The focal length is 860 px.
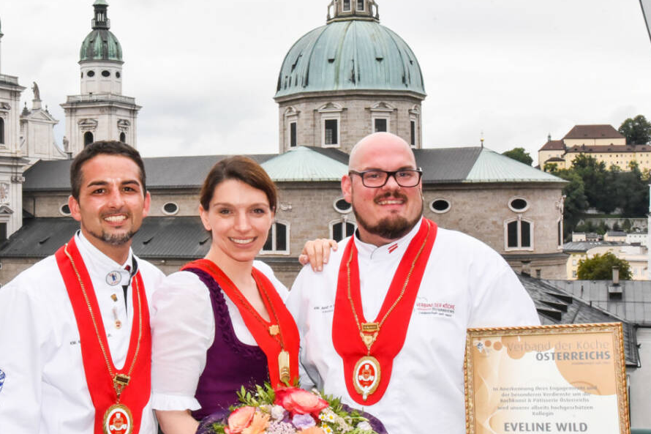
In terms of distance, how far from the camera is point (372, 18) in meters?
47.2

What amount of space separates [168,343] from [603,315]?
2599cm

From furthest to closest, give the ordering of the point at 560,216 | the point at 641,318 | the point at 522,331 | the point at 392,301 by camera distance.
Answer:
the point at 560,216 → the point at 641,318 → the point at 392,301 → the point at 522,331

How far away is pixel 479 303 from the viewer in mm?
3969

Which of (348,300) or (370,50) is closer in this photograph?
(348,300)

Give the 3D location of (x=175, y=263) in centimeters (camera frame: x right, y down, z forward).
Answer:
(-729, 225, 4165)

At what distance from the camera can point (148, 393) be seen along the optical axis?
3736 millimetres

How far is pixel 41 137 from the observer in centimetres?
5930

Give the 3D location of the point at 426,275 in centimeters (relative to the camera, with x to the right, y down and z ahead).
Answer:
(47, 27, 411)

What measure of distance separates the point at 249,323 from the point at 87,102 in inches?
2189

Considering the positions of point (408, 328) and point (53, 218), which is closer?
point (408, 328)

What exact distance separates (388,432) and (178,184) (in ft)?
142

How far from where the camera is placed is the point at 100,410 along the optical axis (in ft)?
11.8

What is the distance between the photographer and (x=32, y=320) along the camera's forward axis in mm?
3525

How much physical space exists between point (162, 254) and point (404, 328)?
127 feet

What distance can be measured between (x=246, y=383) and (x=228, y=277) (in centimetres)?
47

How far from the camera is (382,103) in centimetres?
4402

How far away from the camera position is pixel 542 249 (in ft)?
127

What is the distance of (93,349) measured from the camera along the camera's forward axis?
3.64 meters

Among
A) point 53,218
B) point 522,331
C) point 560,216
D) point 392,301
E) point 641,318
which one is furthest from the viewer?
point 53,218

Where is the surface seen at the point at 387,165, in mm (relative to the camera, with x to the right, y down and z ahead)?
(283, -240, 4028)

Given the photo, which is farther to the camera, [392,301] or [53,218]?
[53,218]

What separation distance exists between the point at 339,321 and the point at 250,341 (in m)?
0.60
